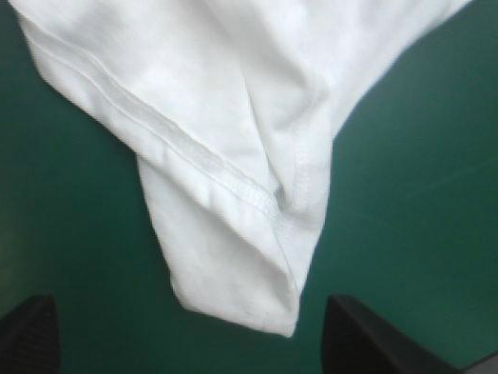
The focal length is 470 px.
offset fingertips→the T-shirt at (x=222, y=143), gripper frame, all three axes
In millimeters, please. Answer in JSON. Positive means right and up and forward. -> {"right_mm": 12, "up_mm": 29, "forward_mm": 80}
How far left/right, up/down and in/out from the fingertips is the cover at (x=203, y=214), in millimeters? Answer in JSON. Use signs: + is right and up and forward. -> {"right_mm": 5, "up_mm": 2, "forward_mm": 74}
